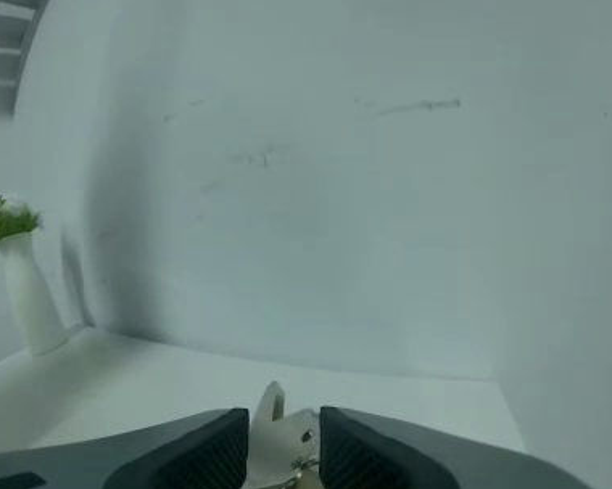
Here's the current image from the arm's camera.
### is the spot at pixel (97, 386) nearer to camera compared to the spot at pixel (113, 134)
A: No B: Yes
B

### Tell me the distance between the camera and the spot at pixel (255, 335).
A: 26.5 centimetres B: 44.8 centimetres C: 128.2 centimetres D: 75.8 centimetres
A

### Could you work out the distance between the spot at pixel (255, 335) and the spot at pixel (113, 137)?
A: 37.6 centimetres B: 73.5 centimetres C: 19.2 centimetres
A

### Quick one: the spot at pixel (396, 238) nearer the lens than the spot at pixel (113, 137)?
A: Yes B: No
A

